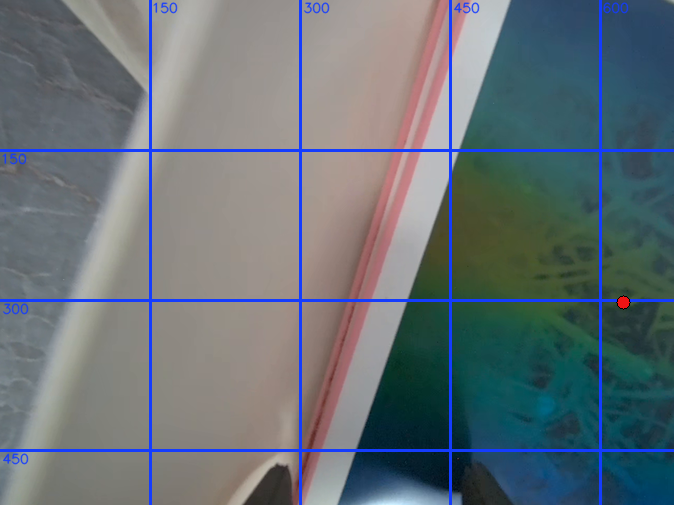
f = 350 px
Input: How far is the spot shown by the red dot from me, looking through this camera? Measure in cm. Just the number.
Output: 9.9
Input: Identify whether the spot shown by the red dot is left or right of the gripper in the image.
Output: right
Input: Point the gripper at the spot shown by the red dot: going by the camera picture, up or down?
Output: up
